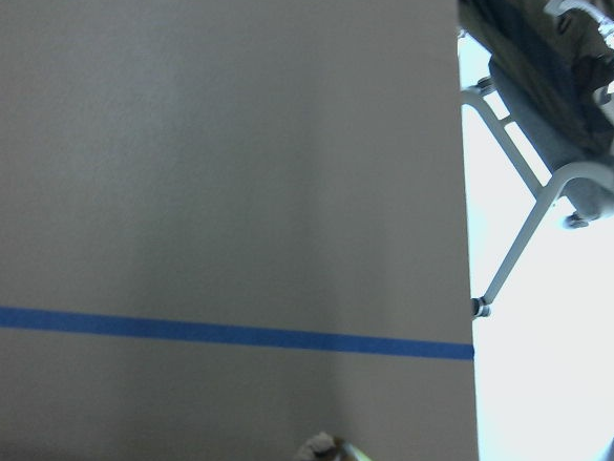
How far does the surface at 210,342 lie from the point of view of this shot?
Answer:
26.8 centimeters
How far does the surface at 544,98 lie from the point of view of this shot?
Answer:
93.6 centimeters
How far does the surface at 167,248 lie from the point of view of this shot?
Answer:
27.6 centimeters
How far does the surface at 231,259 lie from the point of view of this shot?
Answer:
28.5 centimeters
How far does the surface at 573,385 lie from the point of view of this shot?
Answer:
131.3 centimeters
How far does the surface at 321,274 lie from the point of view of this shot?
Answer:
29.9 centimeters
